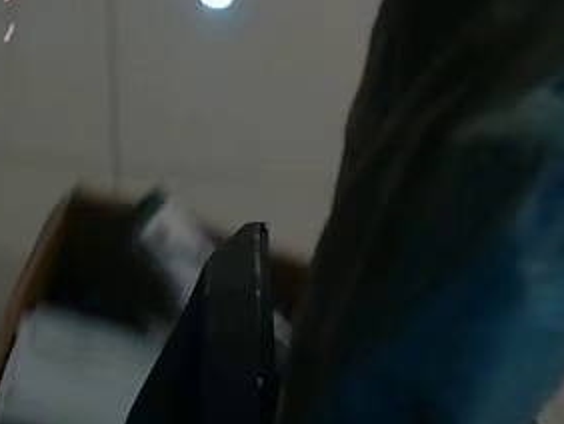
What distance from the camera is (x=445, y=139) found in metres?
0.049

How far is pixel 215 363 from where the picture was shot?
2.86 inches

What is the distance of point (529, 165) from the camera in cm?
4.5

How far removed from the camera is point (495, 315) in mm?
53

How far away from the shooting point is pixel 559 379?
2.25 inches

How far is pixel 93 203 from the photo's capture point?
2.560ft

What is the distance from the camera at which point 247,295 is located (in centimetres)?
8.2

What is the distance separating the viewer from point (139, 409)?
74mm

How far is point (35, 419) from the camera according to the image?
674mm
